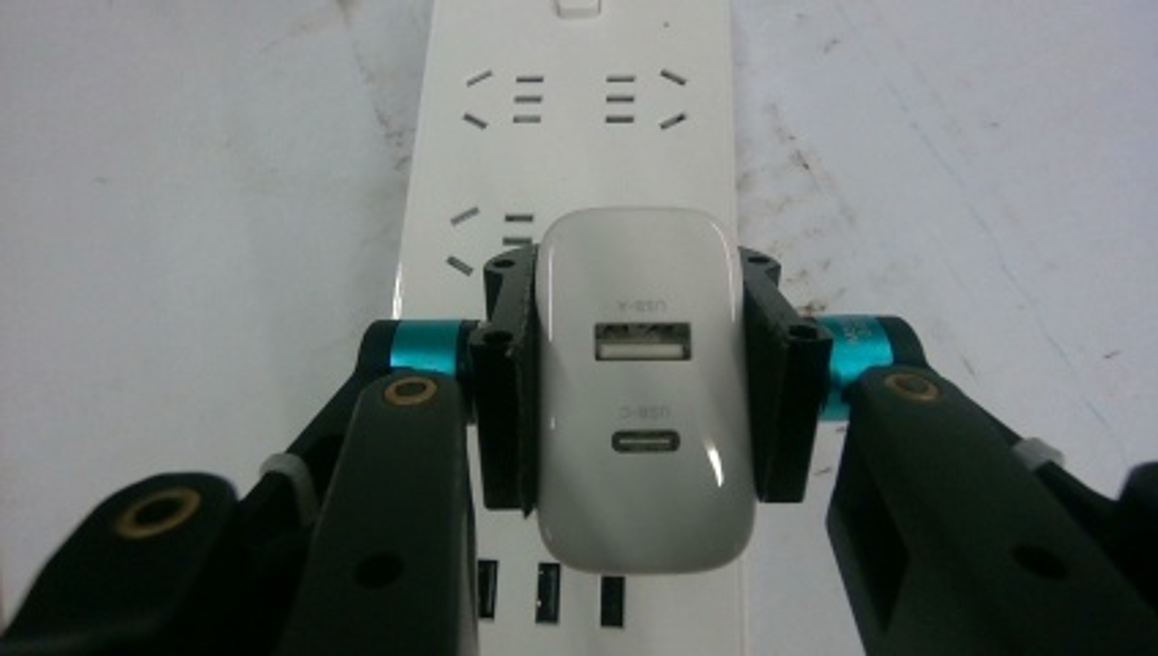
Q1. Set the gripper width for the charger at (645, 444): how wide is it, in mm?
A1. 33 mm.

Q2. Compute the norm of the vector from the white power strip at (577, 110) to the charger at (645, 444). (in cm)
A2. 10.3 cm.

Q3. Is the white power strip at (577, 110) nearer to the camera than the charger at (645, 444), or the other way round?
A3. The charger.

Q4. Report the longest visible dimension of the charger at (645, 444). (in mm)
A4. 60 mm.

